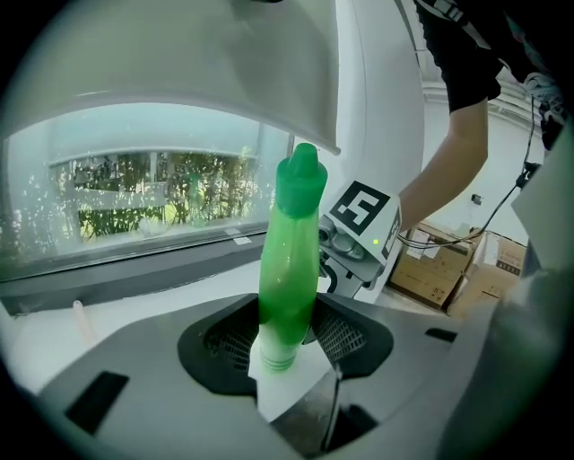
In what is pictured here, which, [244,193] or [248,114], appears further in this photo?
[244,193]

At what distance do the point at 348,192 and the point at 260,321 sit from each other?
0.164m

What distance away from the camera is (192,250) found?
28.7cm

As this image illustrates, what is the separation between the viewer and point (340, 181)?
34.9 cm

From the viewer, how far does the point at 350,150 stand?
0.312m

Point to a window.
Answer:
(134, 188)

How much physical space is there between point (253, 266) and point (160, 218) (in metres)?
0.349

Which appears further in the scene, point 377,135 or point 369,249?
point 377,135

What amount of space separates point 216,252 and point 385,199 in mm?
331

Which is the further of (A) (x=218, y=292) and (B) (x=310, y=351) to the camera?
(A) (x=218, y=292)

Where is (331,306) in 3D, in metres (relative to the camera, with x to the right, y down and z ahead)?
(0.031, 0.052, 0.083)

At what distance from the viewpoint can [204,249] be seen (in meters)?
0.301

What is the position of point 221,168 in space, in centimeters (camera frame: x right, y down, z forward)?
(-21.8, -20.8, 41.0)

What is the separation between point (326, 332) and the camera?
87 mm

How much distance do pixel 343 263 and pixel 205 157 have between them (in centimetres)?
49.0

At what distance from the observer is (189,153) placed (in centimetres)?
34.8

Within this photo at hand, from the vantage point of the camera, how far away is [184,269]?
0.774 ft

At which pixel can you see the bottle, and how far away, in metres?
(290, 270), 0.088 metres

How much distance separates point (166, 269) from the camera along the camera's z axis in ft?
0.691
